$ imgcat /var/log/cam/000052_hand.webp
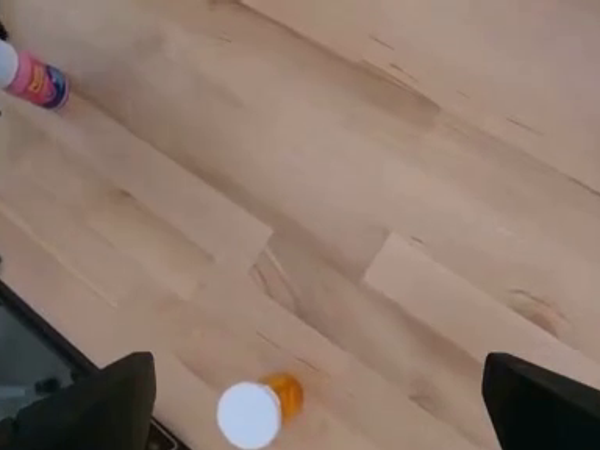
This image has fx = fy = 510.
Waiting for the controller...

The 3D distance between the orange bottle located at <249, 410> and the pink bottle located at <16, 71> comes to 34 cm.
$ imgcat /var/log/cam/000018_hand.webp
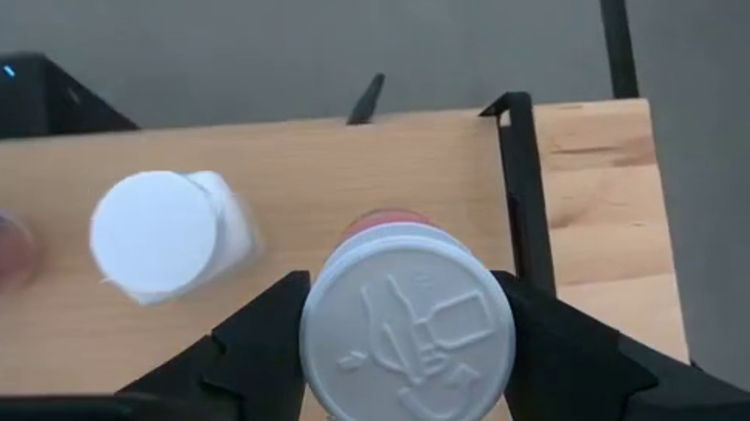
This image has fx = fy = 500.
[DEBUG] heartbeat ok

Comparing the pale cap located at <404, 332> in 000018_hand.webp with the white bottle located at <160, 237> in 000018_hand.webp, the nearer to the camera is the pale cap.
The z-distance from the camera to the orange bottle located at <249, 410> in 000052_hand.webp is 34 cm.
